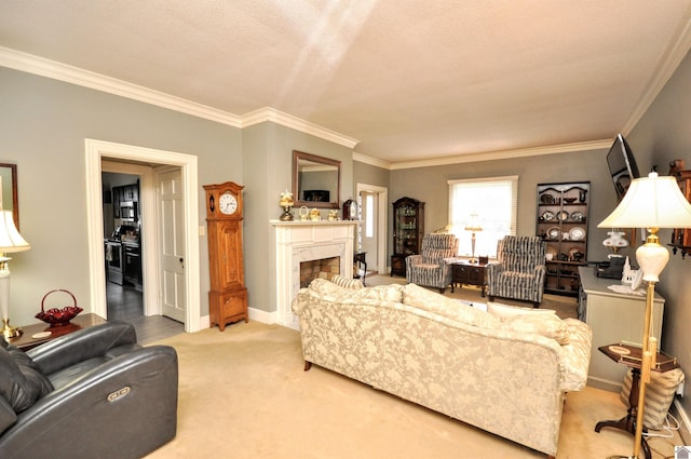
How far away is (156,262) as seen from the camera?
4.38 meters

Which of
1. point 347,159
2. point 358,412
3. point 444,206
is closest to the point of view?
point 358,412

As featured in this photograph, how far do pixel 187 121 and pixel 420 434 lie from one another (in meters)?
3.79

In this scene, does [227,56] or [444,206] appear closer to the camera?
[227,56]

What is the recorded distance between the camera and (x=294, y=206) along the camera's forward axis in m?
4.33

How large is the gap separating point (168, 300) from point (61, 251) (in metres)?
1.66

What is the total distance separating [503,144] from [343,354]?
472 cm

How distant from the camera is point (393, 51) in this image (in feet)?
7.99

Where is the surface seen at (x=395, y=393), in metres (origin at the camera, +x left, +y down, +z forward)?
(-0.36, 1.18, 2.30)

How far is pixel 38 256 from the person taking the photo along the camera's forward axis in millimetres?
2688

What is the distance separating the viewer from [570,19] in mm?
2051

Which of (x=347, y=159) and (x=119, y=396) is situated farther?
(x=347, y=159)

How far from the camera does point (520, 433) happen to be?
1.83 metres

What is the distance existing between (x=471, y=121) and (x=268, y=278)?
10.9 feet

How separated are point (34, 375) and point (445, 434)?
2.31 meters

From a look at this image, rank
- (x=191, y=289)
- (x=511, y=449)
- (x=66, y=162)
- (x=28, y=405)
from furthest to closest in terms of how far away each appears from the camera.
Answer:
(x=191, y=289) → (x=66, y=162) → (x=511, y=449) → (x=28, y=405)

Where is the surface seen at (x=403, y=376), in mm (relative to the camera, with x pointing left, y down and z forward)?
(-403, 1024, 2225)

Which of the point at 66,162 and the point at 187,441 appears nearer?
the point at 187,441

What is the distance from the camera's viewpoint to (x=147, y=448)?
6.09ft

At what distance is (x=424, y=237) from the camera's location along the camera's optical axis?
21.0ft

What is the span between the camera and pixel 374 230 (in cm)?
754

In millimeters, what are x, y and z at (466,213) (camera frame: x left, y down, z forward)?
(-2525, -337, 6633)

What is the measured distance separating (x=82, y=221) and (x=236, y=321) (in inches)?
77.4
